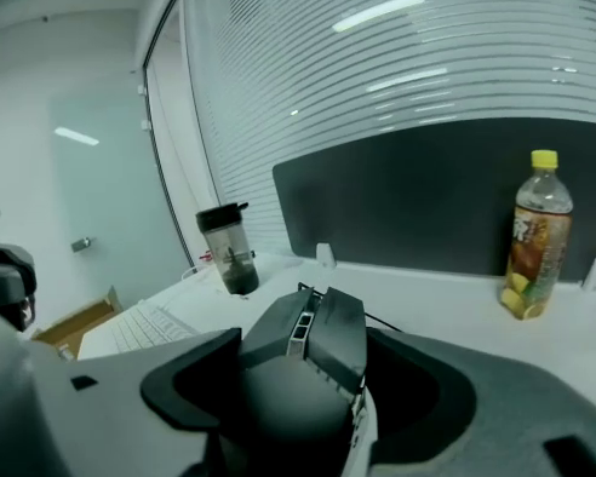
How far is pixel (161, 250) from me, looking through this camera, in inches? About 51.9 in from the camera.
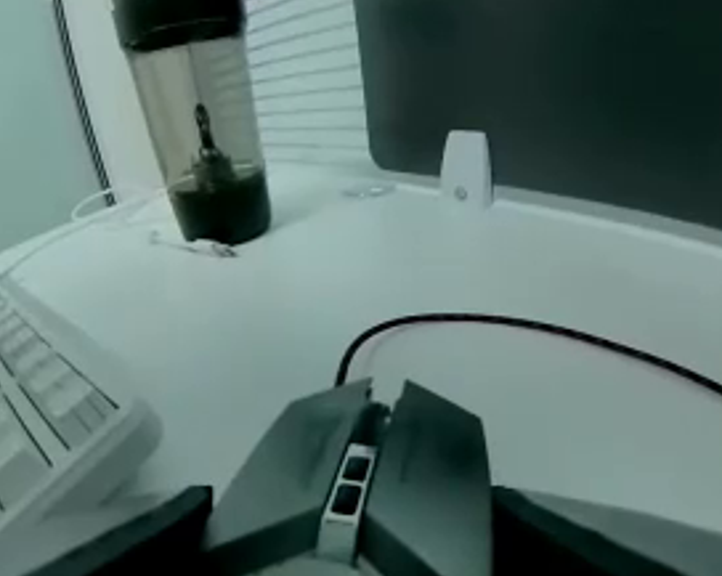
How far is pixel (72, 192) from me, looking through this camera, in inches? About 48.9 in from the camera.
